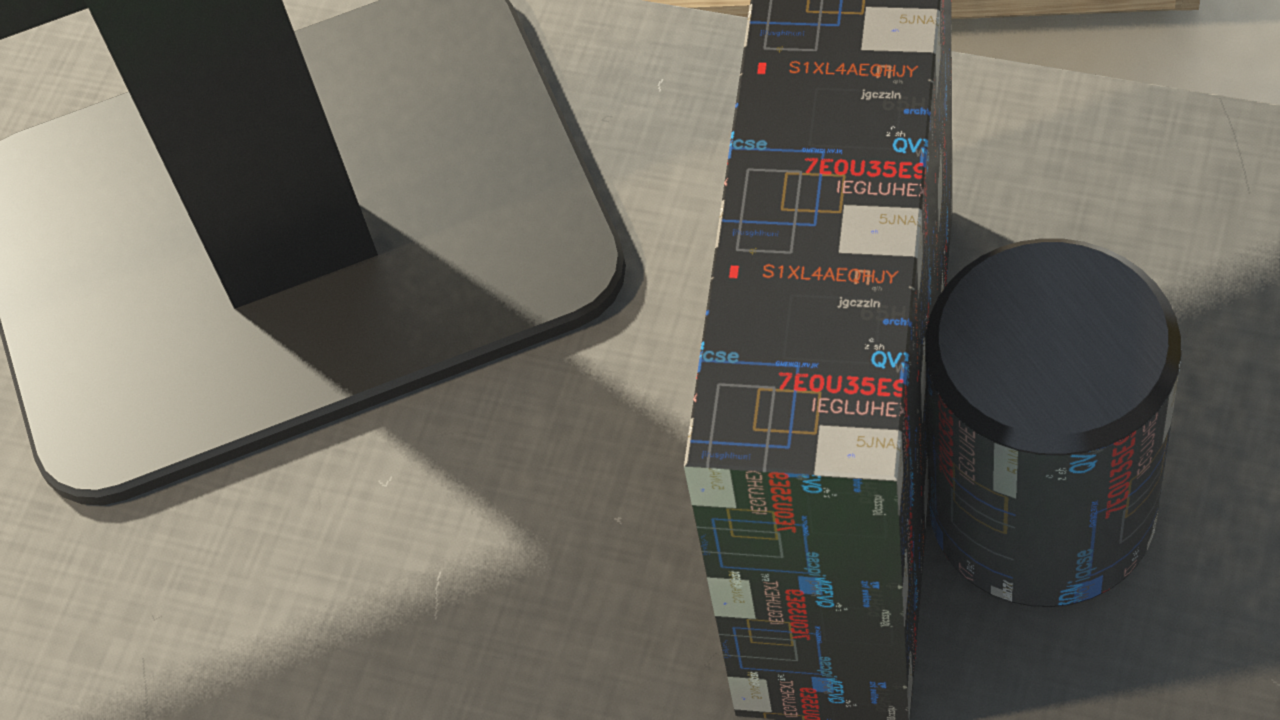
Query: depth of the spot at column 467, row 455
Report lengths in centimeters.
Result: 82.5 cm
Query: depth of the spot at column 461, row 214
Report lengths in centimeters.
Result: 86.6 cm
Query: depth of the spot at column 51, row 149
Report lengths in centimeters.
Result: 90.4 cm
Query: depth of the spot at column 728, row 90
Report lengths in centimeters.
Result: 89.4 cm
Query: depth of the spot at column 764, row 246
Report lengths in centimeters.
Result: 65.3 cm
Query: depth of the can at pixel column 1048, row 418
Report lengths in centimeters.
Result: 68.1 cm
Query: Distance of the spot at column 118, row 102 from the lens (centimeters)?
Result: 91.2 cm
